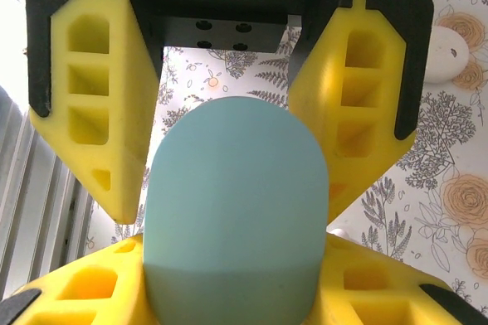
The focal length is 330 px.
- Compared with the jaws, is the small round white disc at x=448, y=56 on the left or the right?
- Right
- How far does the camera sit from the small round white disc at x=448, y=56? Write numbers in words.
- Twenty-six centimetres
